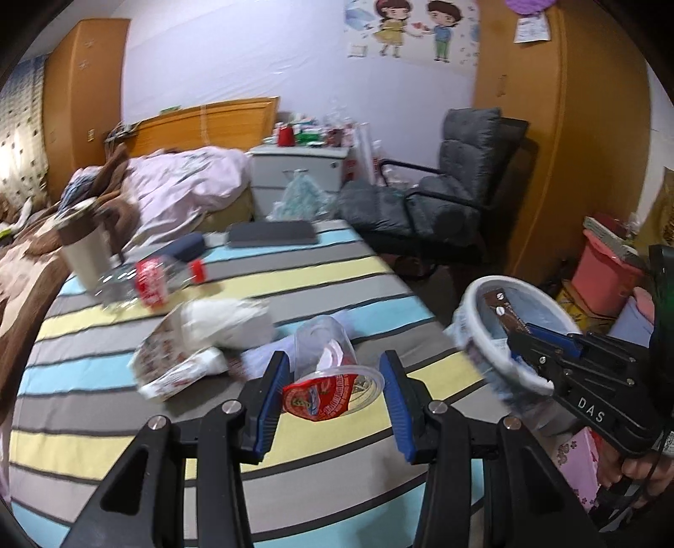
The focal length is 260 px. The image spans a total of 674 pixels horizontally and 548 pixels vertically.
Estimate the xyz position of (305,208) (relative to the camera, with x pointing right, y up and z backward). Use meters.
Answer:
(-0.106, 0.316, -0.948)

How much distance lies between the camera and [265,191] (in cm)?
97.8

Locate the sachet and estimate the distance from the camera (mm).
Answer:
(501,308), 170 mm

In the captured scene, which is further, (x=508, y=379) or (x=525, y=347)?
(x=508, y=379)

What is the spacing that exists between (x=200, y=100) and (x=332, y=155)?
1083 mm

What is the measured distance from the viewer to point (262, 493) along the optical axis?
139 mm

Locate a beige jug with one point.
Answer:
(84,257)

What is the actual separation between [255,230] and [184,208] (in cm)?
44.7

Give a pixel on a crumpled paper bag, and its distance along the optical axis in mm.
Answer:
[202,337], 213 mm

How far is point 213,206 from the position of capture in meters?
0.81

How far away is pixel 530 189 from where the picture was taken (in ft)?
1.84

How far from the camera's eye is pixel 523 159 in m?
0.57

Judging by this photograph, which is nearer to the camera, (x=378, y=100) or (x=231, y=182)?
(x=231, y=182)

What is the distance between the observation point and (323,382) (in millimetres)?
101

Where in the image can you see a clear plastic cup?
(327,354)

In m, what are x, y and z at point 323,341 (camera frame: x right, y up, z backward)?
(-0.004, -0.022, -0.115)

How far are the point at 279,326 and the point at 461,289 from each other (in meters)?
1.02

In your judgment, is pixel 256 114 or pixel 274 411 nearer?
pixel 274 411

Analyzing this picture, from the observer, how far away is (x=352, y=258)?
395 millimetres

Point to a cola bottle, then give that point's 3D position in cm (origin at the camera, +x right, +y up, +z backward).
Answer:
(150, 280), at (-21.2, 1.2, -24.7)

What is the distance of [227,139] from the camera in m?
1.15

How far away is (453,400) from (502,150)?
2.109ft

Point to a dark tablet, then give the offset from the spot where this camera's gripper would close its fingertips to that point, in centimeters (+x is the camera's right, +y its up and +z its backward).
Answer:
[272, 234], offset (-10.3, 13.1, -29.3)
